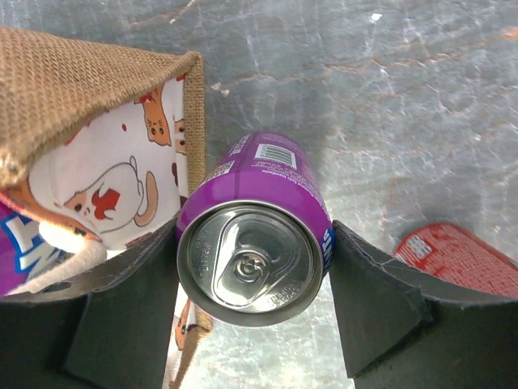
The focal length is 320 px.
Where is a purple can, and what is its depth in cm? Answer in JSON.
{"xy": [26, 254], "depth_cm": 14.5}
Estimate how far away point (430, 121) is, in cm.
21.3
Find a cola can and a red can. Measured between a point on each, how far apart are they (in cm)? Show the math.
Cola can: pixel (254, 227), depth ≈ 11.5 cm
Red can: pixel (443, 250), depth ≈ 19.1 cm
Gap across the image ≈ 11.6 cm
Depth gap = 19.1 - 11.5 = 7.6 cm
Distance = √(gap across the image² + depth gap²) = √(11.6² + 7.6²) = 13.9 cm
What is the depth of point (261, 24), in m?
0.202
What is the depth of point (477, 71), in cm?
20.3
